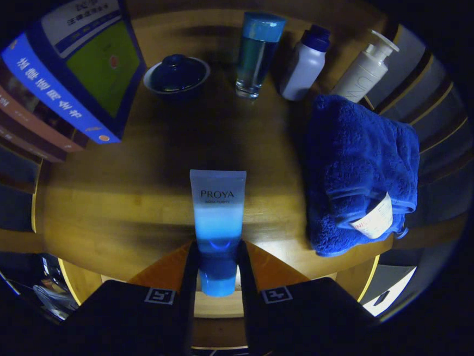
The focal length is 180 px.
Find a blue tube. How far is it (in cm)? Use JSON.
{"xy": [217, 216], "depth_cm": 11.8}
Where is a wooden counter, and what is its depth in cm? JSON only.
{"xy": [129, 202], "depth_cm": 16.8}
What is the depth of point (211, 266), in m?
0.12
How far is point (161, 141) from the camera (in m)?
0.19
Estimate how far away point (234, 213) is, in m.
0.12
